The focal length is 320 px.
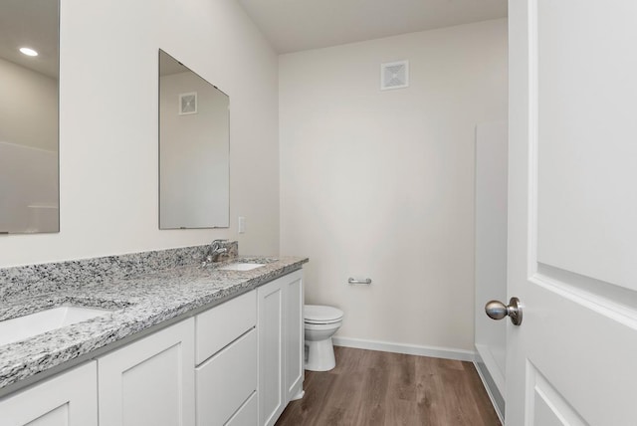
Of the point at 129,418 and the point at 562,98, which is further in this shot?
the point at 129,418

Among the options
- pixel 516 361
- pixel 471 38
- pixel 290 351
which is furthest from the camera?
pixel 471 38

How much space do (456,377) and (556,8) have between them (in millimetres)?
2324

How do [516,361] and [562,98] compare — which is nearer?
[562,98]

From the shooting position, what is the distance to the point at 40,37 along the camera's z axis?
1090 millimetres

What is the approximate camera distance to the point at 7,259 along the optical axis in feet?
3.25

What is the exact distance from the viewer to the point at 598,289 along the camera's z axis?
1.51ft

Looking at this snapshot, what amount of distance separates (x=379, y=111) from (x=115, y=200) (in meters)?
2.11

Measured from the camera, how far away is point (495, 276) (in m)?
2.38

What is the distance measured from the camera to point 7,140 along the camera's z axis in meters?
1.00

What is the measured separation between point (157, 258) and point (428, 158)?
2089mm

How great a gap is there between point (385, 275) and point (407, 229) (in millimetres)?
430

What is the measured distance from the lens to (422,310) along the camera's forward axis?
2.61 meters

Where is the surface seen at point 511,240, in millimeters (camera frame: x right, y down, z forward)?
(474, 67, 781)

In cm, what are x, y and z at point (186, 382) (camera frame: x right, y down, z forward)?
(-41, 52, 98)

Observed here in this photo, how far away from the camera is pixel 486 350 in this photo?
2.32 metres

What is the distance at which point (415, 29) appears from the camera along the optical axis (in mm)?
2584

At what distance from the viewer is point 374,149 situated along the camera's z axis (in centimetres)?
273

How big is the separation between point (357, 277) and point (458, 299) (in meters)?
0.82

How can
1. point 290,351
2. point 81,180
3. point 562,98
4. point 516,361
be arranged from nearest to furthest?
point 562,98, point 516,361, point 81,180, point 290,351

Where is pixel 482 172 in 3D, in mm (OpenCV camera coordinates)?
(1246, -307, 2418)

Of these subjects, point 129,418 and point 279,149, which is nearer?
point 129,418

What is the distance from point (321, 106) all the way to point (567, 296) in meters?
2.62
